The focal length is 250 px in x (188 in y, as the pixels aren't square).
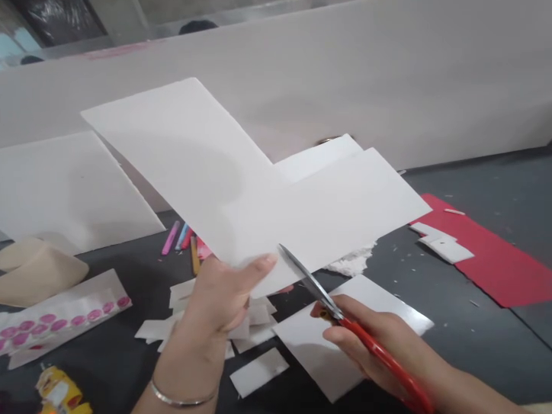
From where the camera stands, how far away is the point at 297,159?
0.290 metres

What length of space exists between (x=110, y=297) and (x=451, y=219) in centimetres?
64.4

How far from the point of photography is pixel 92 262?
47.9 cm

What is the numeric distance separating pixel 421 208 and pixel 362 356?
20.4 centimetres

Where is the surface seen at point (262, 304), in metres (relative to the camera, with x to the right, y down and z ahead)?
(-0.023, 0.196, 0.367)

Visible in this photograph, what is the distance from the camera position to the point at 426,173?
2.095ft

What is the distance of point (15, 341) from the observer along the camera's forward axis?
28.3 centimetres

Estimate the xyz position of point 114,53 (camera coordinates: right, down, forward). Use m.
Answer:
(-0.235, -0.294, 0.351)

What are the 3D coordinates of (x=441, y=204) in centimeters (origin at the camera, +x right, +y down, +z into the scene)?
(33.0, -0.4, 53.4)

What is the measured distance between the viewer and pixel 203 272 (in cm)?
23.7

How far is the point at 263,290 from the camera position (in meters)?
0.241

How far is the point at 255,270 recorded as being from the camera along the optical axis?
22.8cm

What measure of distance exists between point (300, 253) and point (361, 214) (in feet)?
0.288

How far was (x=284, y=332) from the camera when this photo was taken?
1.073ft

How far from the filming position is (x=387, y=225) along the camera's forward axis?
28.2cm

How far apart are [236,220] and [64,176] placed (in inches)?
15.76

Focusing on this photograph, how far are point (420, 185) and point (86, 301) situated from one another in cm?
74.0
